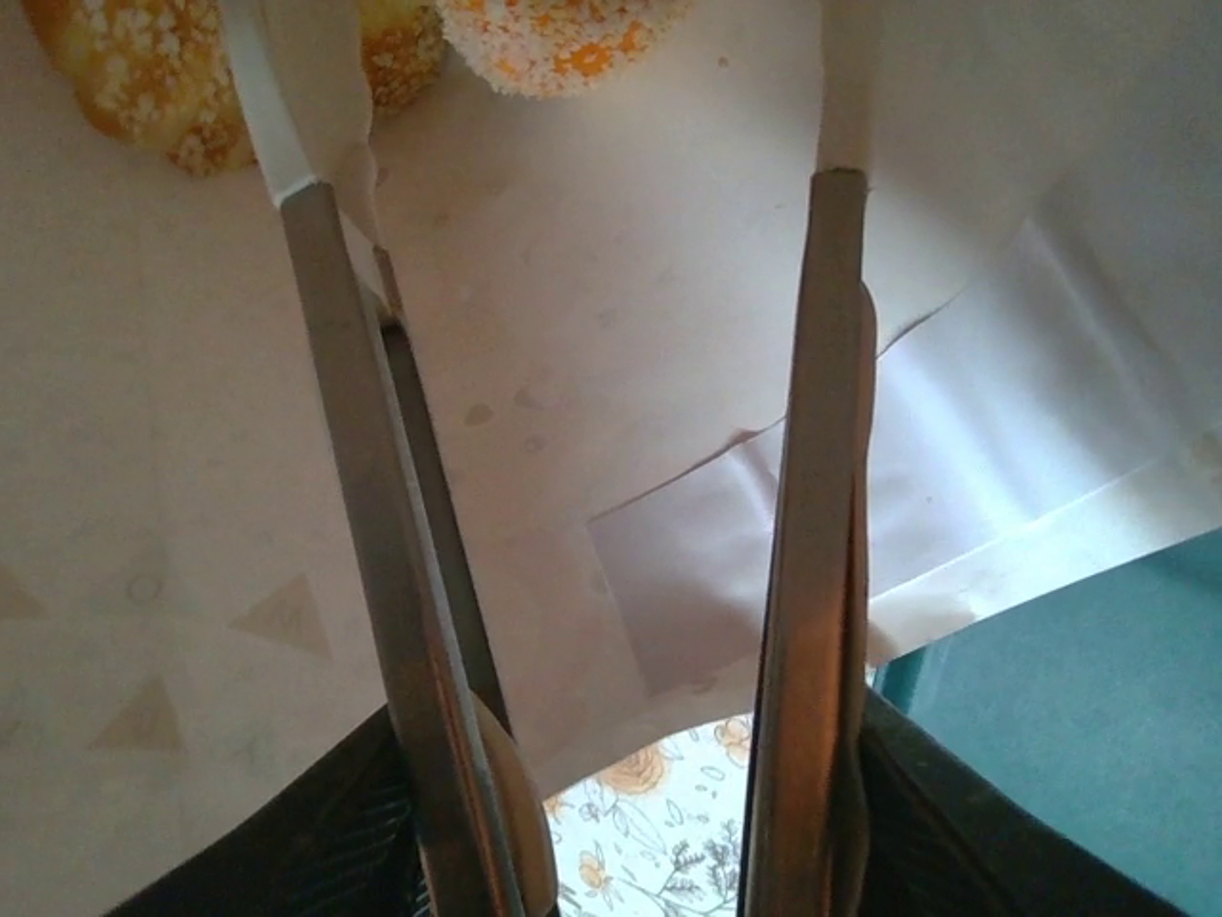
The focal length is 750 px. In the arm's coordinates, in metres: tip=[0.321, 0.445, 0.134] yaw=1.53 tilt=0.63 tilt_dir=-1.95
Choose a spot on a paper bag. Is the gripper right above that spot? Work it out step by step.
Paper bag: pixel (631, 383)
Going straight down, the gripper lands at: (882, 487)
Gap right in the image ≈ -0.072 m
Gap up in the image ≈ 0.021 m
Image right, in the arm's axes = (cos(yaw), sin(yaw)) = (cos(1.53), sin(1.53)) = (0.041, 0.999)
Image up, in the arm's axes = (-sin(yaw), cos(yaw)) = (-0.999, 0.041)
Move = gap right × image right + gap up × image up = -0.072 × (0.041, 0.999) + 0.021 × (-0.999, 0.041) = (-0.024, -0.071) m
Target = tip + move = (0.321, 0.445) + (-0.024, -0.071) = (0.297, 0.374) m
Length of the move = √((-0.024)² + (-0.071)²) = 0.075 m
Lined up (within 0.02 m)? 0.075 ≥ 0.02, so no
